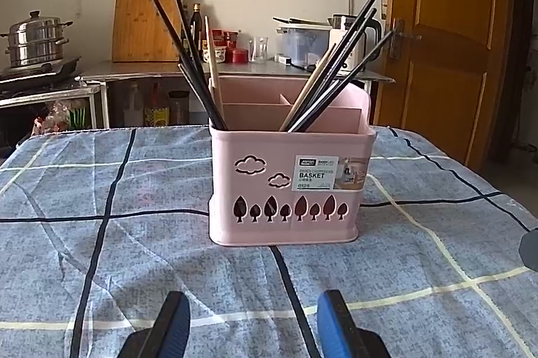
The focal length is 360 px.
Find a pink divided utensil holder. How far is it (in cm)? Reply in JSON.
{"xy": [284, 188], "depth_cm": 32.0}
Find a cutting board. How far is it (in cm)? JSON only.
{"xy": [140, 37], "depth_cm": 143.1}
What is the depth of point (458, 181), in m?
0.489
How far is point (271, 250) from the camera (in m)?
0.330
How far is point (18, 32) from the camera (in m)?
1.061
